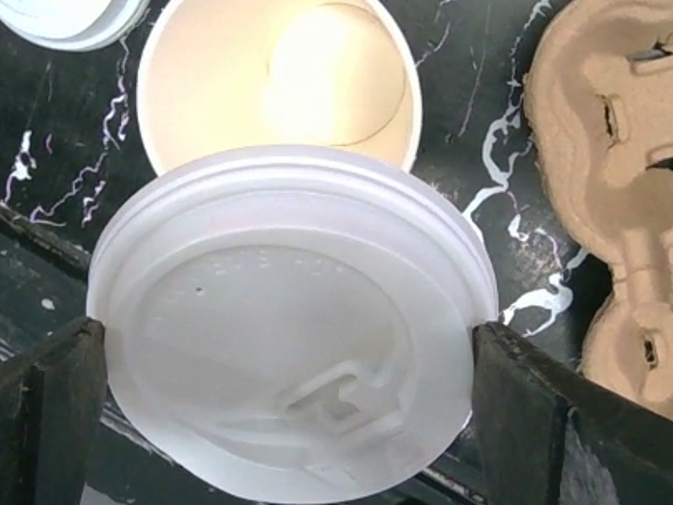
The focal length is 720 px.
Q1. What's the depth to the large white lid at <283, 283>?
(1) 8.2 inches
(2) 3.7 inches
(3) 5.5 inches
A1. 3

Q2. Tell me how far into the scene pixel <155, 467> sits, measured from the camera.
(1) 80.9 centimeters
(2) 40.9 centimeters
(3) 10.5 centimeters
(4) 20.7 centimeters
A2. 2

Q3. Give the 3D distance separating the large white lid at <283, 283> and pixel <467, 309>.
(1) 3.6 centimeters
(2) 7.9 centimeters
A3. 1

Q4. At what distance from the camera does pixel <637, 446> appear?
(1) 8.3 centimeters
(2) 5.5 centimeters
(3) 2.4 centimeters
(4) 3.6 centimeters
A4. 1

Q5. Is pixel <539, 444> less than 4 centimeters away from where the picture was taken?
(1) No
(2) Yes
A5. 1

